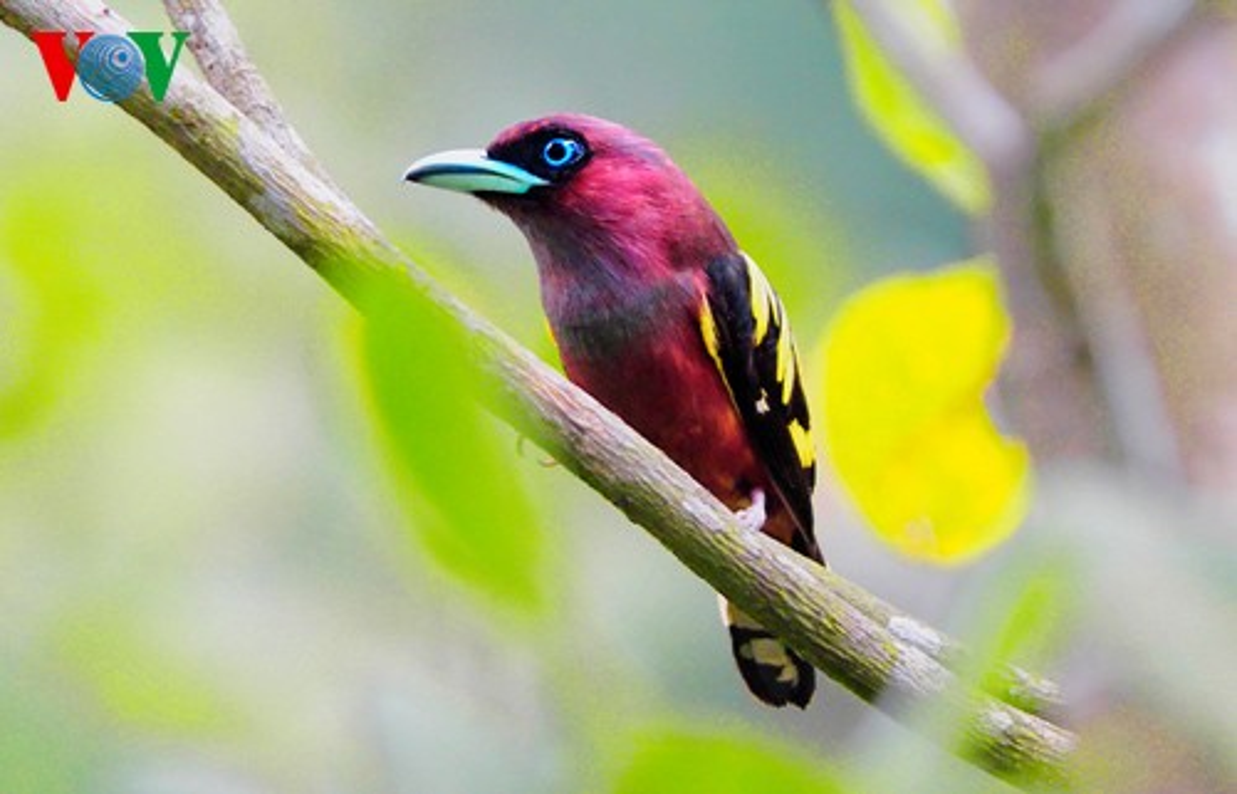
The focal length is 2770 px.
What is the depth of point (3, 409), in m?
0.785
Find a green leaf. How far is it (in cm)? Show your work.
Position in the image: (449, 451)
Opposite edges: (382, 295), (515, 607)
Apparent span = sqrt((515 - 382)**2 + (607 - 295)**2) = 339 px
Actual span ~ 8.4 cm
Distance = focal length * actual span / apparent span = 2770 * 8.4 / 339 = 68.6 cm
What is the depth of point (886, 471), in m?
0.924
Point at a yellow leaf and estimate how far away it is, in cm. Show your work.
Position in the image: (924, 414)
Opposite edges: (906, 275), (943, 560)
Apparent span = sqrt((943 - 906)**2 + (560 - 275)**2) = 287 px
Actual span ~ 9.6 cm
Distance = focal length * actual span / apparent span = 2770 * 9.6 / 287 = 92.7 cm
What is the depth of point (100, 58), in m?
0.936
